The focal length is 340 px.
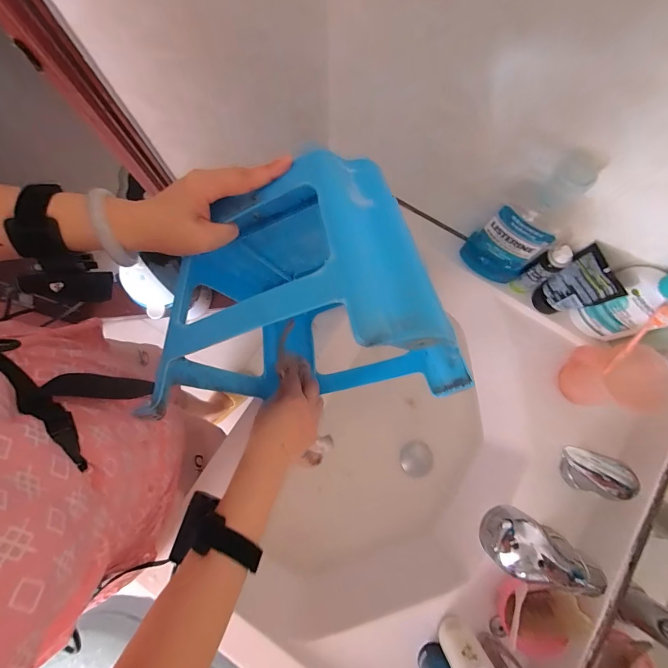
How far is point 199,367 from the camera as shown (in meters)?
0.383

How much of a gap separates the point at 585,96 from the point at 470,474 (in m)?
0.524

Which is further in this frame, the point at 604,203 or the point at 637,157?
the point at 604,203

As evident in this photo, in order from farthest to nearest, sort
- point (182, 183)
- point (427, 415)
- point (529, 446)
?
point (427, 415) > point (529, 446) > point (182, 183)

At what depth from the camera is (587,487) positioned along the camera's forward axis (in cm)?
47.5

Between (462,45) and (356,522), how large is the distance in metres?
0.667

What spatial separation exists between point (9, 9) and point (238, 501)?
0.547 m

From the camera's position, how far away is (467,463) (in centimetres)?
58.4

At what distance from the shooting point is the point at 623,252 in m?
0.416

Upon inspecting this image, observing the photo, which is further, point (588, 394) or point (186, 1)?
point (588, 394)

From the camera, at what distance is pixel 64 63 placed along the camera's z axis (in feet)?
1.264

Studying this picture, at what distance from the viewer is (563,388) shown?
503 mm

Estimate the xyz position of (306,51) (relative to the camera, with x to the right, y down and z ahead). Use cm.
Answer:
(-3.3, -33.4, 39.9)

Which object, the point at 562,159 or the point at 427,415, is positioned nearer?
the point at 562,159

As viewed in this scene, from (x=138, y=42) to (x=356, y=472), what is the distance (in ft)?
2.311

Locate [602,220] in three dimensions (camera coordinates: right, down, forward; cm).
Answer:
(31.1, -13.1, 39.0)

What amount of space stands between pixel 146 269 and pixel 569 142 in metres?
1.045

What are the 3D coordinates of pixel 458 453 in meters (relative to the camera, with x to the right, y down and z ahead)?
(0.221, 0.213, 0.598)

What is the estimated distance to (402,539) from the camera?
1.815 ft

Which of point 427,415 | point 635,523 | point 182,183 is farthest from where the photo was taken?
point 427,415

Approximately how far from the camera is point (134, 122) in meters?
0.464

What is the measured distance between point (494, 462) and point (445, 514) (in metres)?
0.119

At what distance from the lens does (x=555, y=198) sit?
357 mm
